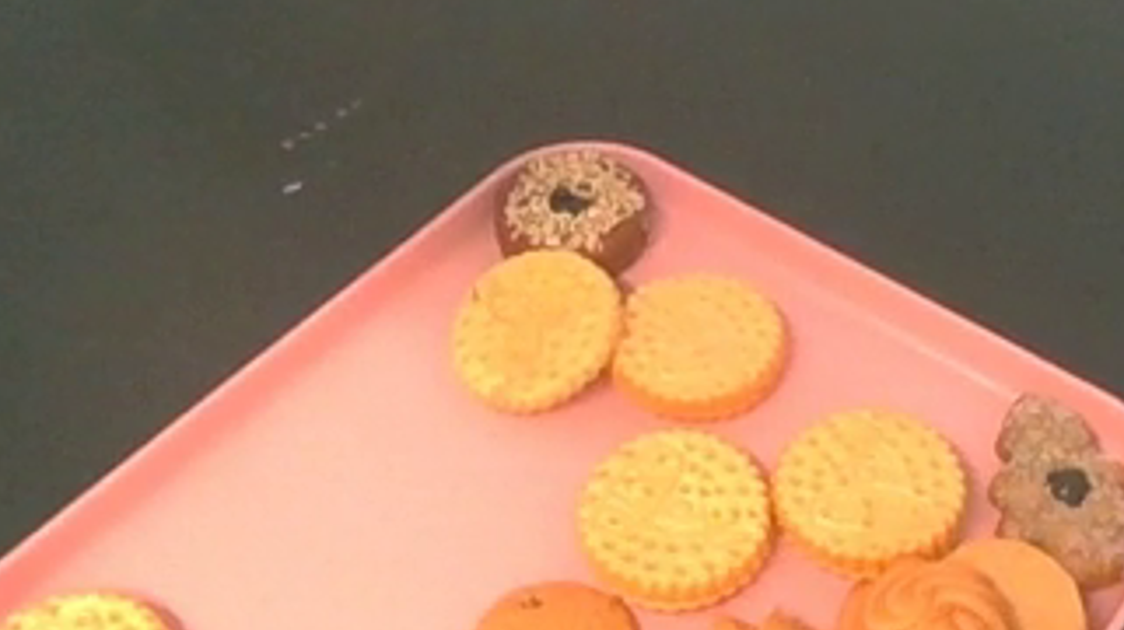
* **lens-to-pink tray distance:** 38 centimetres
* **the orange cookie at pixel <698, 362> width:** 4 centimetres
